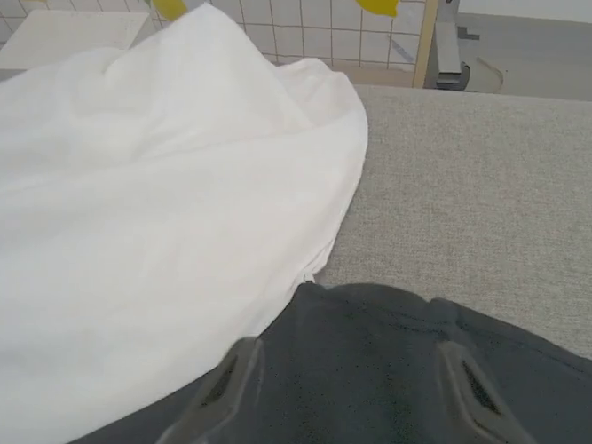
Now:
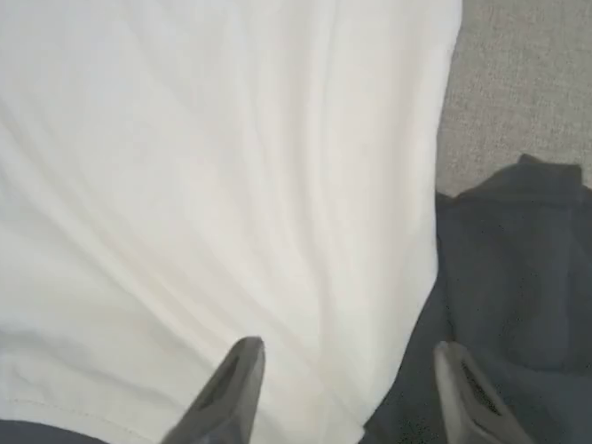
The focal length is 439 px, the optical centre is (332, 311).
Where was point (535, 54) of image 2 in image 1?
[440, 213]
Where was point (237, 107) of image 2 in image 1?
[172, 288]
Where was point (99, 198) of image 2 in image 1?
[28, 398]
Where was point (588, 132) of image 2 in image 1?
[501, 275]
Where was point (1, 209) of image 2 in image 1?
out of view
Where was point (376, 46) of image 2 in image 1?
[299, 220]
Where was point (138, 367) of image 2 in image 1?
out of view
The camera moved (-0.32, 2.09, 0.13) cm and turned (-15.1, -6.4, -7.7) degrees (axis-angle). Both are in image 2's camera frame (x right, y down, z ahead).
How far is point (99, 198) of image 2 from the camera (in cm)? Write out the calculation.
Same point in image 1: (28, 398)
Lens distortion: small
Corrected for the turn = (28, 398) rotated by (15.1, 6.4, 7.7) degrees = (96, 244)
Shift in y = 244 − 198 = 46 px
Pixels from centre = 244 − 311 = -67 px
Depth = (focal length × move down − pixels from centre × move ahead) ÷ shift = (439 × 2.09 − (-67) × 0.13) ÷ 46 = (917.51 − (-8.71)) ÷ 46 = 926.22 ÷ 46 = 20.1 cm
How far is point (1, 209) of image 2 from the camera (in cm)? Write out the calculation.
Same point in image 1: out of view, so can't triangulate
Depth by eye ≈ 19.5 cm
